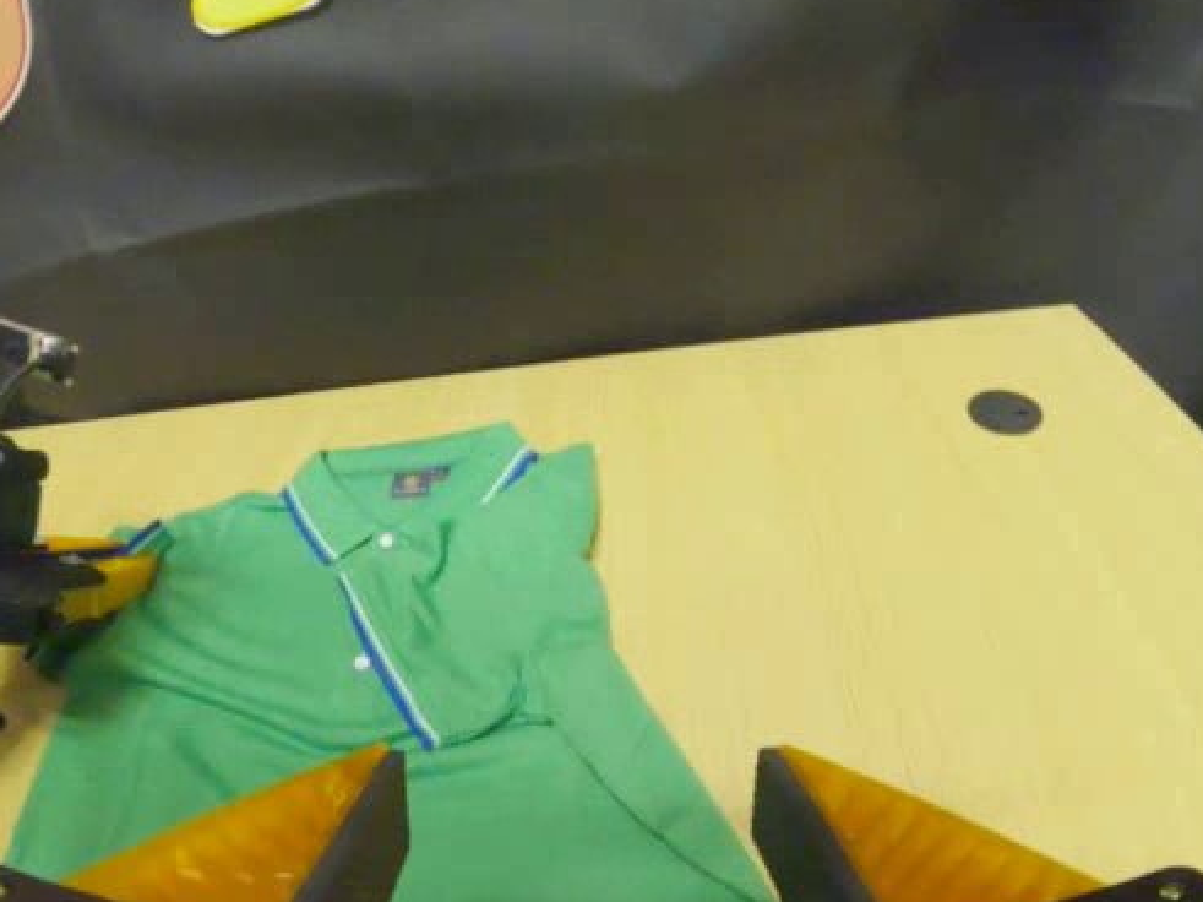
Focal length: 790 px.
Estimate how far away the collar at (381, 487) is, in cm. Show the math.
Actual size ≈ 16.8 cm
Endpoints: (294, 521), (519, 436)
Apparent size = √((519 - 294)² + (521 - 436)²) = 241 px
Depth = focal length · actual size / apparent size = 790 · 16.8 / 241 = 55.1 cm
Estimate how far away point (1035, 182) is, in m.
0.512
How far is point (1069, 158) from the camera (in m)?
0.492
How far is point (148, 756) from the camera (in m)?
0.324
